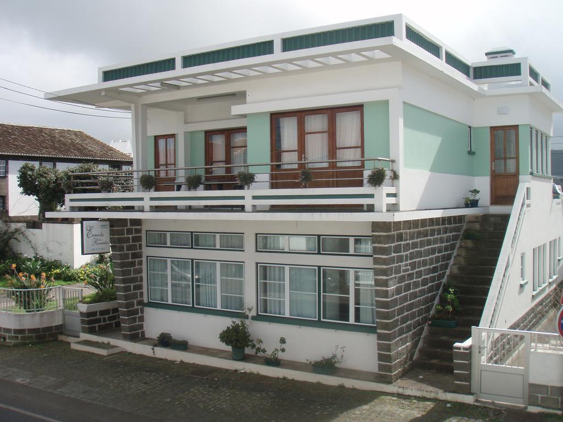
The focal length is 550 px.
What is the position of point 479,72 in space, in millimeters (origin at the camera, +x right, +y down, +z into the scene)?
(5559, -3905, 15461)

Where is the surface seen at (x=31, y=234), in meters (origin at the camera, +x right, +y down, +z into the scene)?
(-11.34, 1.06, 24.95)

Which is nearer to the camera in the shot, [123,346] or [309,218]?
[309,218]

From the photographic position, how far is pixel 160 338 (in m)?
13.9

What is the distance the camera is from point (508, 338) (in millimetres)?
10648

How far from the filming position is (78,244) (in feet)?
76.5

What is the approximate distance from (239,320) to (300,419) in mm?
3864

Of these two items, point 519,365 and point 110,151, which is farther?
point 110,151

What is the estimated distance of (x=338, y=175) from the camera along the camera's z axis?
12.0 metres

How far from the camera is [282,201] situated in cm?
1116

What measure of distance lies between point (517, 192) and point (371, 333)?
5.10 metres

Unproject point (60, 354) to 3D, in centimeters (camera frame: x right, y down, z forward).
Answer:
(-585, 378, 1452)

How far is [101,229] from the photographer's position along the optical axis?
46.3ft

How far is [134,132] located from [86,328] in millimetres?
5624

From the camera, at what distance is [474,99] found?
15469 mm

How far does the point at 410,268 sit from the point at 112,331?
8.78m

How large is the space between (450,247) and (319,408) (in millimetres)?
5524

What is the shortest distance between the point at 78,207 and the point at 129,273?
308 centimetres

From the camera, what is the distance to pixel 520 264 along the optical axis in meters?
13.2

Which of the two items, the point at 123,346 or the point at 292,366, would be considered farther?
the point at 123,346

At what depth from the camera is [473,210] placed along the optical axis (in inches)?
558

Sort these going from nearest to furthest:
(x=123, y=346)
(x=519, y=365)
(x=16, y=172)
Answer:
(x=519, y=365) < (x=123, y=346) < (x=16, y=172)

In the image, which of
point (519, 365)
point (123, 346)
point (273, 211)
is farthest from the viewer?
point (123, 346)
